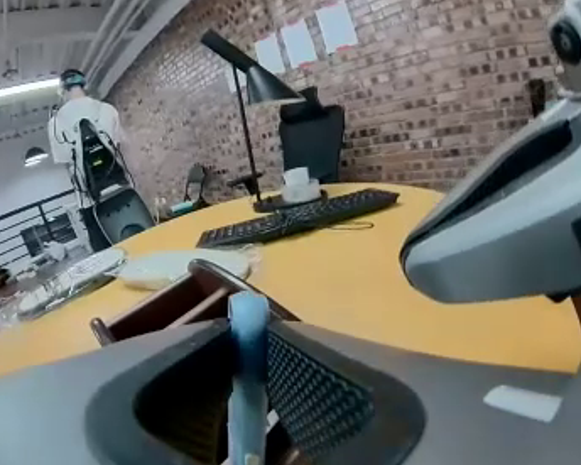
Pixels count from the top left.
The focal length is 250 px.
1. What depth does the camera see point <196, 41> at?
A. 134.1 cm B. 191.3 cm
B
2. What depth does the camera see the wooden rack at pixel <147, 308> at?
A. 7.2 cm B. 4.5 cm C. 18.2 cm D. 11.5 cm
C
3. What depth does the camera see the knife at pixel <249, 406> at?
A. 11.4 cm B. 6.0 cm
A
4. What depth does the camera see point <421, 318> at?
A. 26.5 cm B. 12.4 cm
A
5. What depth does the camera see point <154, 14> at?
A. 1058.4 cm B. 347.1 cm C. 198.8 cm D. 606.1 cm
C
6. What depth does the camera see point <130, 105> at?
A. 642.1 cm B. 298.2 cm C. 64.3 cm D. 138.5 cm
B
